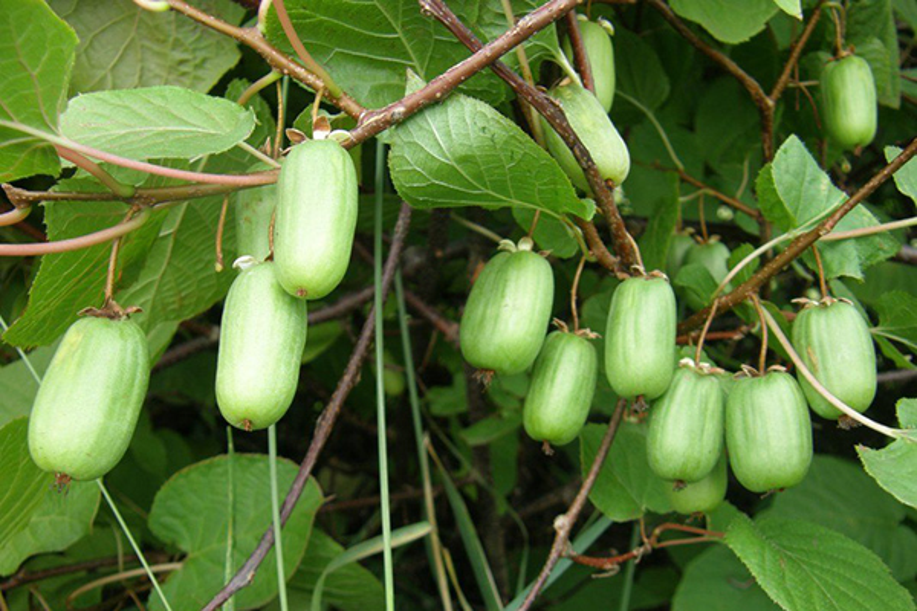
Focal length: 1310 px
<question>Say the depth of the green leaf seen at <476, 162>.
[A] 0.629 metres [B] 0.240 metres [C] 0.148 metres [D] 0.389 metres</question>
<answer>[B] 0.240 metres</answer>
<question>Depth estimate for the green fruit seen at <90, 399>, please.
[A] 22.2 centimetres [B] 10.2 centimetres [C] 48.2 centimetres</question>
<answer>[A] 22.2 centimetres</answer>
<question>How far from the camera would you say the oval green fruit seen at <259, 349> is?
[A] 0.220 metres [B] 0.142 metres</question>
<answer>[A] 0.220 metres</answer>
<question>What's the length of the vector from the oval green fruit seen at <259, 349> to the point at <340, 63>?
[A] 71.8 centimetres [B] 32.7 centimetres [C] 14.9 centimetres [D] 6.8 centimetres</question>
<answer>[D] 6.8 centimetres</answer>
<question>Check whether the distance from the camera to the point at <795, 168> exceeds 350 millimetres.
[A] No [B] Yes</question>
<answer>[A] No</answer>
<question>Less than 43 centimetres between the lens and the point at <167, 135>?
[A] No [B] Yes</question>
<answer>[B] Yes</answer>
